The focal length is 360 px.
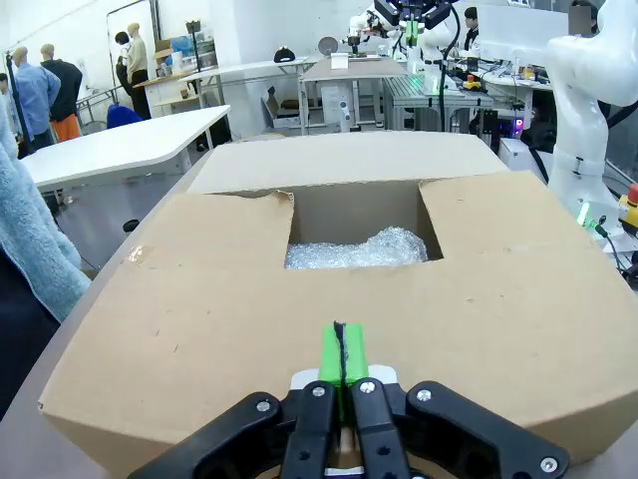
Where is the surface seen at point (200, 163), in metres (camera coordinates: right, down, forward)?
(-0.241, -0.169, 0.715)

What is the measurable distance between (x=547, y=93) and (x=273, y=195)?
2.434 metres

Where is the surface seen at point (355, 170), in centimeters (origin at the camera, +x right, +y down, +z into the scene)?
(3.8, -7.3, 34.9)

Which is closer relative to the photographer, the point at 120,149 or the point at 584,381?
the point at 584,381

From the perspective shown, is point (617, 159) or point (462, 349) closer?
point (462, 349)

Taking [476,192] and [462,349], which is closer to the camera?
[462,349]

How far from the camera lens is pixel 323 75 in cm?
185.1

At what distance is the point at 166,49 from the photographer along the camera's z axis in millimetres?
3624

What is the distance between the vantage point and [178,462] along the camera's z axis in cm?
7.7

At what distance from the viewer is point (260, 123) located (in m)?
3.796

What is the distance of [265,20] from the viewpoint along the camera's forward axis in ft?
11.254

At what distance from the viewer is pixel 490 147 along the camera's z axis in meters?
2.114

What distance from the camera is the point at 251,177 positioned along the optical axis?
35.7 centimetres

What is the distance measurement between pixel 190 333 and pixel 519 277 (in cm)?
18.2

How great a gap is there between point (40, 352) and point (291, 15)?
403.5 centimetres

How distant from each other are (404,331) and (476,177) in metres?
0.214

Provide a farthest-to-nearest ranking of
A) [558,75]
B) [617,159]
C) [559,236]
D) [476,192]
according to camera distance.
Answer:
1. [617,159]
2. [558,75]
3. [476,192]
4. [559,236]

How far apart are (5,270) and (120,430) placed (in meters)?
0.333

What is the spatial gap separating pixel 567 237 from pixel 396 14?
1.395 ft

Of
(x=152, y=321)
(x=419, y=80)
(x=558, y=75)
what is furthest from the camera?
(x=419, y=80)

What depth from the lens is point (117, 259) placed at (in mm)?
438

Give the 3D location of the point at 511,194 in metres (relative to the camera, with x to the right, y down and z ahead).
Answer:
(0.168, -0.043, 0.278)

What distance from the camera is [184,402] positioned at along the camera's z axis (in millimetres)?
138
